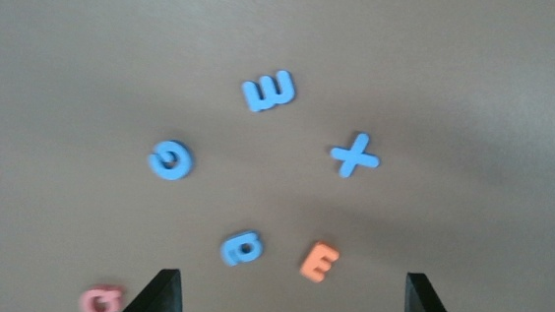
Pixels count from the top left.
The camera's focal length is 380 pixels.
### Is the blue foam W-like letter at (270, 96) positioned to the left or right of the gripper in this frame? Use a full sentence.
In the photo, the blue foam W-like letter at (270, 96) is found to the left of the gripper.

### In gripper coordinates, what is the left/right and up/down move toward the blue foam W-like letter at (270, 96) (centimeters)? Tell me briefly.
Go 2.7 cm to the left and 8.8 cm up.

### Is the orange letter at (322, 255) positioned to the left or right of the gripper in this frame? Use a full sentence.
In the photo, the orange letter at (322, 255) is found to the right of the gripper.

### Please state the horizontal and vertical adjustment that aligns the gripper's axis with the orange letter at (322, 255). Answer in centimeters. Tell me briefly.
Go 1.4 cm to the right and 4.3 cm down.

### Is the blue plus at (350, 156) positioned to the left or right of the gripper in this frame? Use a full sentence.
In the photo, the blue plus at (350, 156) is found to the right of the gripper.

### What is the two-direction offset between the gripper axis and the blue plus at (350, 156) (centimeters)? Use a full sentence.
It's 3.6 cm to the right and 4.1 cm up in the gripper's frame.

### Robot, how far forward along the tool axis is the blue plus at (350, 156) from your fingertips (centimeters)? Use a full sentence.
For the fingertips to be even with the blue plus at (350, 156), the arm must advance 14.3 cm.

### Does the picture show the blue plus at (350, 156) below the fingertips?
No.

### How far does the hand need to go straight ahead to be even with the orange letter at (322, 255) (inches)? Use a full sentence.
The axial distance from the jaws to the orange letter at (322, 255) is 6.0 in.

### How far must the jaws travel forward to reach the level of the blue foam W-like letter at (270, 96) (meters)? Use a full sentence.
The blue foam W-like letter at (270, 96) lies ahead of the gripper tips, along the gripper axis, by 0.139 m.

